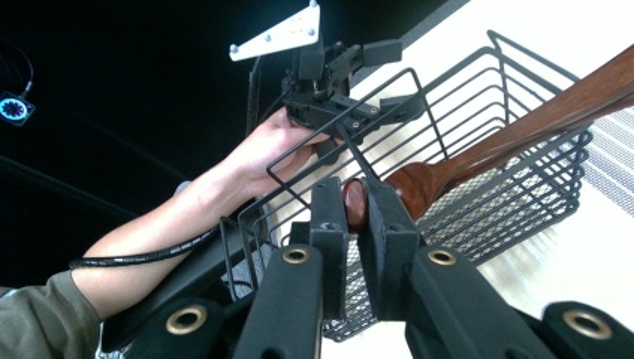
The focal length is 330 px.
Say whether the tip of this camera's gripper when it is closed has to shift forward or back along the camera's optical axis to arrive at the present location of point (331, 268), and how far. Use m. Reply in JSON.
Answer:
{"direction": "back", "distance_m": 0.034}

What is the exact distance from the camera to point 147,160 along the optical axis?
123.1 cm

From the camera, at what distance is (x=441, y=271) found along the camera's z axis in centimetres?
6.4

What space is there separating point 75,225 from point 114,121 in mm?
354

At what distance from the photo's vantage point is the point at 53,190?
3.133 ft

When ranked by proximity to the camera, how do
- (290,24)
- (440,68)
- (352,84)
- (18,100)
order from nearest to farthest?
(290,24)
(440,68)
(352,84)
(18,100)

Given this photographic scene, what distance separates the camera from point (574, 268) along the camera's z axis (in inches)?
8.99

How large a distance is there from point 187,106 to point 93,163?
36.1cm

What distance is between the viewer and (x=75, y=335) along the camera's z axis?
0.347m

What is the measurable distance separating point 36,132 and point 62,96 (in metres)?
0.128

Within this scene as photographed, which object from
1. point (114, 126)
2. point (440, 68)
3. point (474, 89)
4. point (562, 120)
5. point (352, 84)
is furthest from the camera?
point (114, 126)

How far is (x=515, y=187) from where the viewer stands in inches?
10.78

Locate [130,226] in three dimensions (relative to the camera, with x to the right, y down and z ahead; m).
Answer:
(-0.208, 0.053, 0.362)

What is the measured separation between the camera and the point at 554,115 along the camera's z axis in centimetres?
14.6

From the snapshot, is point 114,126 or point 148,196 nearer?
point 114,126

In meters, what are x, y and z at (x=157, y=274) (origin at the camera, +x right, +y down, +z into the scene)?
(-0.176, 0.105, 0.358)

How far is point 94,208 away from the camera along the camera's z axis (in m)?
1.044

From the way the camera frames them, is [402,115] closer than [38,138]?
Yes

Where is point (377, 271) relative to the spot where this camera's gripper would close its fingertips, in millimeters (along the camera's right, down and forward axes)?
(6, 16, -33)

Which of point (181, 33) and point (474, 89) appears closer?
point (474, 89)

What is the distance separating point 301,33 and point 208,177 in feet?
0.554

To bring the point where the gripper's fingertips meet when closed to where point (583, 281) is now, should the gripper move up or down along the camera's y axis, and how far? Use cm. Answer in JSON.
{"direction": "down", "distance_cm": 6.4}

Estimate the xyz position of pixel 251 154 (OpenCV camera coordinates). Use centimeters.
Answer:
(-6.3, -2.4, 32.0)

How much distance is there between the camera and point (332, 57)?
0.344 metres

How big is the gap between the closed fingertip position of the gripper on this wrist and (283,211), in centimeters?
29.0

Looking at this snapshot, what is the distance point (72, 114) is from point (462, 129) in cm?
116.1

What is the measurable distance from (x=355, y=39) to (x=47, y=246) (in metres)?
1.137
